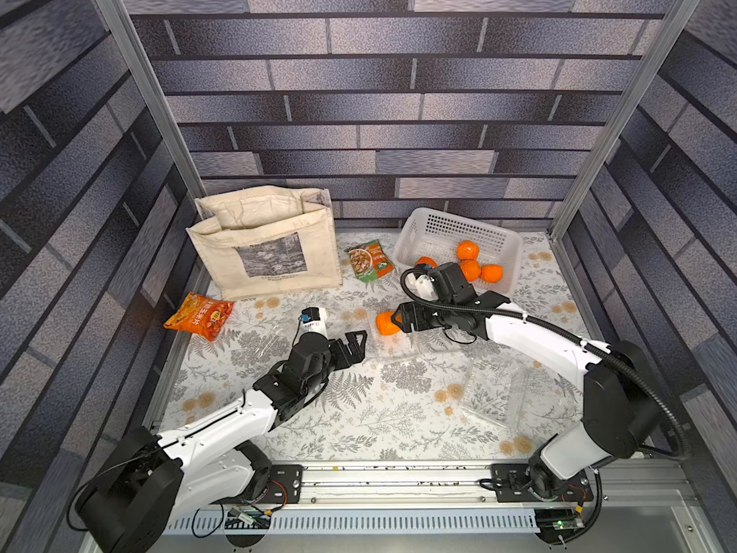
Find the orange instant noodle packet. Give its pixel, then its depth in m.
(204, 316), 0.974 m
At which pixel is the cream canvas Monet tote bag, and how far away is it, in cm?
(254, 241), 86.9 cm
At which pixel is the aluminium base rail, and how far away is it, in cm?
(401, 497), 74.9 cm
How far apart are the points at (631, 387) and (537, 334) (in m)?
0.134
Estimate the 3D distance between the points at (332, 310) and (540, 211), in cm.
78.5
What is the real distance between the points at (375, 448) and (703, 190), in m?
0.870
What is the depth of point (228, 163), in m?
1.066
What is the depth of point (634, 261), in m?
0.906
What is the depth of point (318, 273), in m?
1.060
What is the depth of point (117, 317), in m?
0.786
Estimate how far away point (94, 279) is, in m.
0.717
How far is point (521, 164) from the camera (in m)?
1.091
